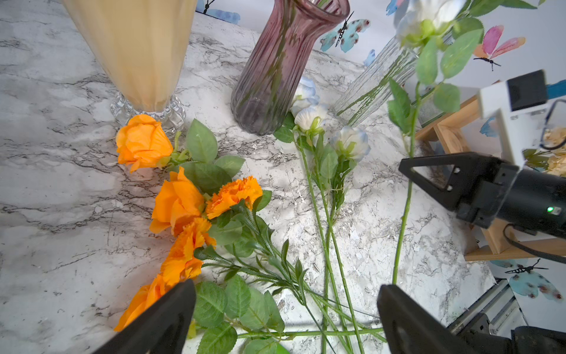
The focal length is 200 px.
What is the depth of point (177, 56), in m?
0.207
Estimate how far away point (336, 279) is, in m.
0.339
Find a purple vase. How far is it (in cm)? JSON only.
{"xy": [299, 21], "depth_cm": 21.3}
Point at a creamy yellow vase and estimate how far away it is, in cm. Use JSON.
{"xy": [136, 33], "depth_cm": 16.2}
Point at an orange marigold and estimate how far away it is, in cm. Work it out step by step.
Position in the image: (242, 189)
Opposite edges: (206, 205), (261, 189)
Span in pixels = √((261 − 206)² + (205 − 189)²) = 57 px
True span ≈ 6.8 cm
Distance = focal length × true span ÷ span in pixels = 200 × 6.8 ÷ 57 = 23.9 cm
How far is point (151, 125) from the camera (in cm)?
24.9
